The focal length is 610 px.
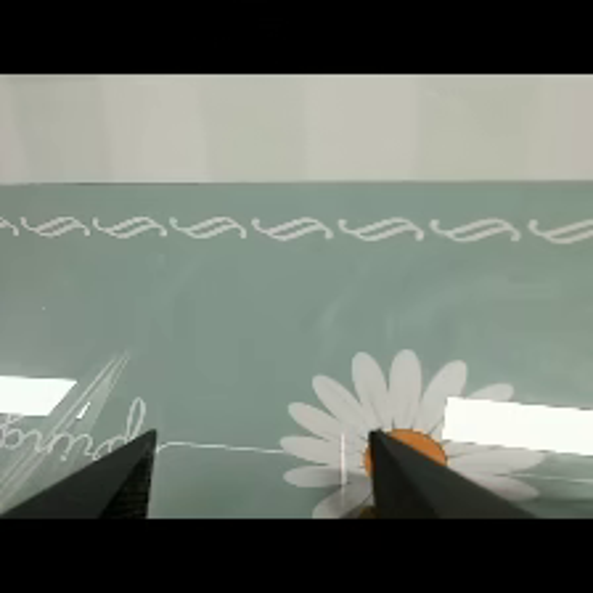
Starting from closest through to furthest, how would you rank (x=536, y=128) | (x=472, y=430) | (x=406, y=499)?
(x=406, y=499) → (x=536, y=128) → (x=472, y=430)

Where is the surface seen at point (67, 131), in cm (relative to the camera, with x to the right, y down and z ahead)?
(-8.1, -8.5, 25.9)

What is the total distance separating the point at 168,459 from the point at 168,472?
1.0 cm

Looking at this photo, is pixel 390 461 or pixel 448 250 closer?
pixel 390 461

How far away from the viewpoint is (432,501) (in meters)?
0.145

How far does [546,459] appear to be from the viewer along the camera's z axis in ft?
0.983

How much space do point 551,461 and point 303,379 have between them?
129 mm

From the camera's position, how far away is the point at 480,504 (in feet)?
0.455

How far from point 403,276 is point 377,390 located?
0.205ft

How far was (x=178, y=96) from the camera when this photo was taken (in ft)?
0.797

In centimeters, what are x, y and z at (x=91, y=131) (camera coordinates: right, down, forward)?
(-7.0, -8.4, 25.7)

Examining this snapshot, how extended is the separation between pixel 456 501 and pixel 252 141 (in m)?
0.165

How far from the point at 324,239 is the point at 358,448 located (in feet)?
0.387

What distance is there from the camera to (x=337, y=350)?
290 mm

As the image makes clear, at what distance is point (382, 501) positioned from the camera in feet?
0.596

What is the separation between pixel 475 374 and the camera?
283 millimetres

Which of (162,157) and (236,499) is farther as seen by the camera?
(236,499)

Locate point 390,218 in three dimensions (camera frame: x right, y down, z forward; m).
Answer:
(0.055, -0.046, 0.253)

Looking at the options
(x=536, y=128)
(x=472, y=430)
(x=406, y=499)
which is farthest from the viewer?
(x=472, y=430)

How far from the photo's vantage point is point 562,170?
0.759 feet

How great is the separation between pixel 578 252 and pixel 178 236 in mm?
168

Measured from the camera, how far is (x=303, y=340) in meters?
0.291

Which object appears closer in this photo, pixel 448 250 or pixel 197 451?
pixel 448 250
